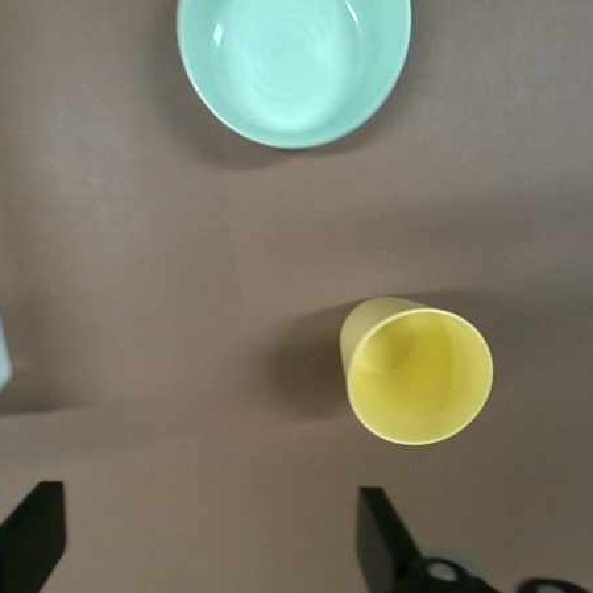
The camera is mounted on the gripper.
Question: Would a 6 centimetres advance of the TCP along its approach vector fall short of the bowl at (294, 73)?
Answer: yes

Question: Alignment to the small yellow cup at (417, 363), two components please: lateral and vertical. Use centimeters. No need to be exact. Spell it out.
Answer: right by twelve centimetres and up by two centimetres

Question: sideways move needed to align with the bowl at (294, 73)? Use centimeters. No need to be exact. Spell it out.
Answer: right by four centimetres

